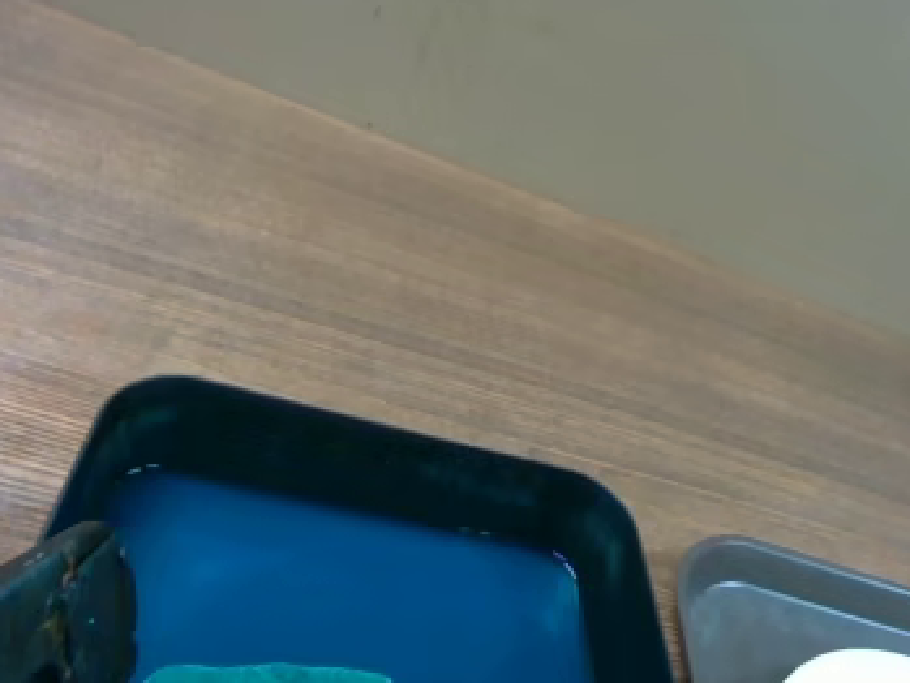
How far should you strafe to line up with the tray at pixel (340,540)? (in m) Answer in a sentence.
Compared with the fingertips, the tray at pixel (340,540) sits off to the side by 0.076 m left.
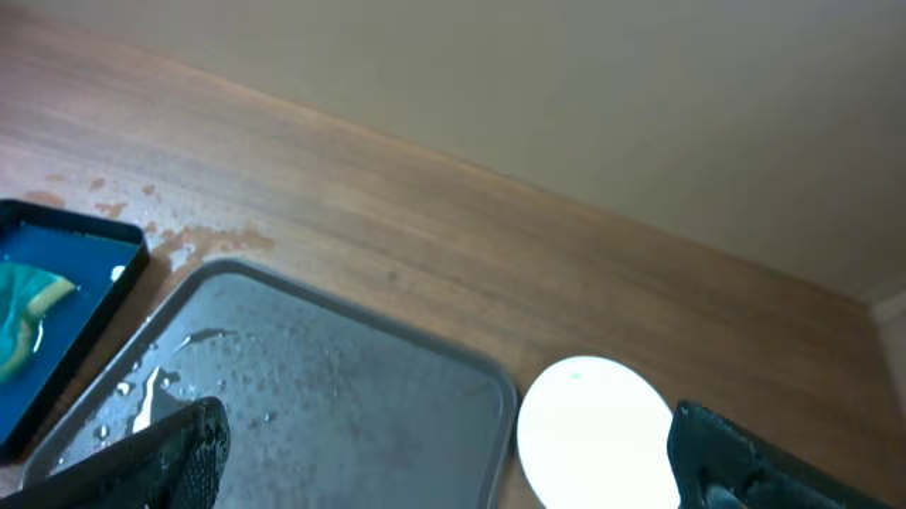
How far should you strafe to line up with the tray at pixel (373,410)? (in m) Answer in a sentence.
Compared with the fingertips, the tray at pixel (373,410) sits off to the side by 0.083 m left.
